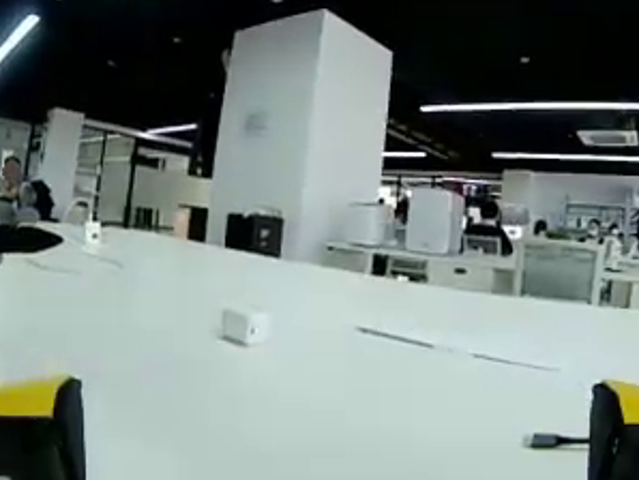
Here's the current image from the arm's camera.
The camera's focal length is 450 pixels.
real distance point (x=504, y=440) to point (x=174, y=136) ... 5.41 m
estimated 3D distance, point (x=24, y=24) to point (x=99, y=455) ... 5.15 m
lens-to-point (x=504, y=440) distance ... 0.30 m
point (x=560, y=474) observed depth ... 0.24 m
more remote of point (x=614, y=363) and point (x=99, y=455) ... Point (x=614, y=363)
